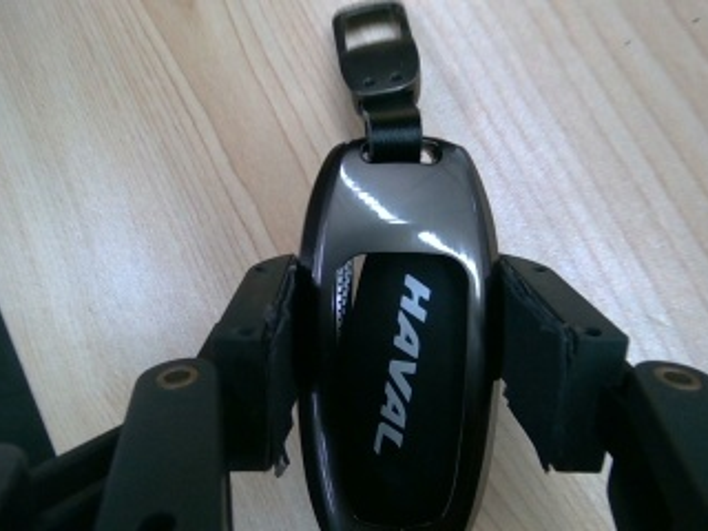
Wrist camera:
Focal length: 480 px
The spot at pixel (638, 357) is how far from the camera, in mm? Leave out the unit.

126

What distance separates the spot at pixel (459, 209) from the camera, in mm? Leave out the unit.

86

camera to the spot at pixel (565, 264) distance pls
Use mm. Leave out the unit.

131

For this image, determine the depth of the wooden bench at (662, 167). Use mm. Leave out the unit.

129

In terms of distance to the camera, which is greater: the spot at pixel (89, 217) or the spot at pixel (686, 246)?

spot at pixel (89, 217)

